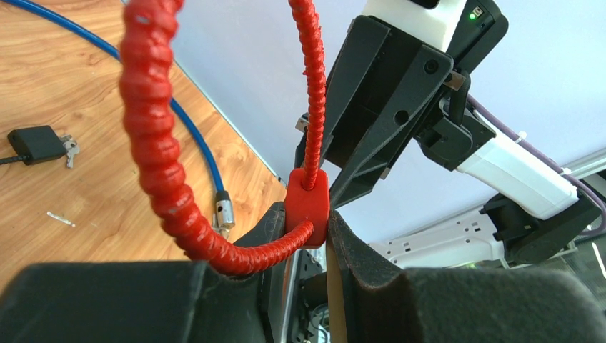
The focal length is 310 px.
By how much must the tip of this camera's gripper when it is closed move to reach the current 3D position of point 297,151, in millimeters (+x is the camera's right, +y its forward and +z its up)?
(-7, 74, 35)

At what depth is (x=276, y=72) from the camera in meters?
0.668

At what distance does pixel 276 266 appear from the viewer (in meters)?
0.089

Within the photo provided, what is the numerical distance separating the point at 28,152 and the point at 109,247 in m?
0.117

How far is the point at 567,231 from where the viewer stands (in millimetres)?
387

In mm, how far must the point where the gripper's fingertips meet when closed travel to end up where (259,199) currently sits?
466

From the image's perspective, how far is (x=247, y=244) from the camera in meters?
0.094

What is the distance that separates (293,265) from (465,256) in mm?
296

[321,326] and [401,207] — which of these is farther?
[401,207]

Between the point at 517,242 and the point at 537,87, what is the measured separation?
15.68 inches

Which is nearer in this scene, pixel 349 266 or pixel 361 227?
pixel 349 266

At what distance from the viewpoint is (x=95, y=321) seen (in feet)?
0.100

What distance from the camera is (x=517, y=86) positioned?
2.093 ft

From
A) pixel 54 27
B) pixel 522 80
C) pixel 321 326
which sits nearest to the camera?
pixel 54 27

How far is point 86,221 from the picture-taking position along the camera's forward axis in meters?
0.314

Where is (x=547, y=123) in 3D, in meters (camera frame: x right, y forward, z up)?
(0.529, 0.674, 0.112)

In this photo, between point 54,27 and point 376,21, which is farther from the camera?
point 54,27

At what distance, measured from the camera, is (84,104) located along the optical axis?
0.377 meters

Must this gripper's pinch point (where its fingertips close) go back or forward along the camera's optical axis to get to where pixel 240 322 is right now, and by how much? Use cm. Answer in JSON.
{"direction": "back", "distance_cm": 9.4}

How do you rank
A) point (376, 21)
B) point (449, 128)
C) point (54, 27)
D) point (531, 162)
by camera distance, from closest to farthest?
1. point (376, 21)
2. point (449, 128)
3. point (531, 162)
4. point (54, 27)

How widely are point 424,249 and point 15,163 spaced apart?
50.3 cm

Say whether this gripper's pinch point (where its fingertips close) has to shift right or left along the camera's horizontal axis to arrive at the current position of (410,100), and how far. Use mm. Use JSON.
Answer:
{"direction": "right", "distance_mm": 59}

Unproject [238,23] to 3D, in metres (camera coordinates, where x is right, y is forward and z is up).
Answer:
(-0.142, 0.621, 0.305)

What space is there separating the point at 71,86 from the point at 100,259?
0.220 meters

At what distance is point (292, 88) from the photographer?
684 millimetres

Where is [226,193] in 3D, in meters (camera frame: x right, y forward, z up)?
(-0.130, 0.494, -0.030)

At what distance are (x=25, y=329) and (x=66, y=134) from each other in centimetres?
39.8
